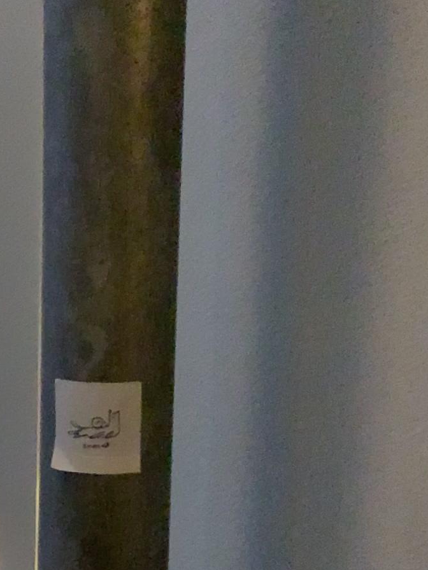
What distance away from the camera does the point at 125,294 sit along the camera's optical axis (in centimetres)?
52

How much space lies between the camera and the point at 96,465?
0.53 meters

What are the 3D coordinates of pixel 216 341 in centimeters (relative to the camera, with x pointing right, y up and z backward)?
(0, -4, -67)

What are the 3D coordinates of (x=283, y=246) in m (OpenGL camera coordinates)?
(0.04, 0.02, -0.63)

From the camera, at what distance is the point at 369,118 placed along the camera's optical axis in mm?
576

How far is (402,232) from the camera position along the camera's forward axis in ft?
1.85

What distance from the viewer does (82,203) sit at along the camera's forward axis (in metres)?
0.52

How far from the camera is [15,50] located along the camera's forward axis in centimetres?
84

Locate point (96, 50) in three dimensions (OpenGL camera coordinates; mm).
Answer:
(-59, 117, -506)

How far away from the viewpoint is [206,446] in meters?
0.68

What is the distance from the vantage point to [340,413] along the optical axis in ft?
1.98

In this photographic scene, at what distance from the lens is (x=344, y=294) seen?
60 centimetres
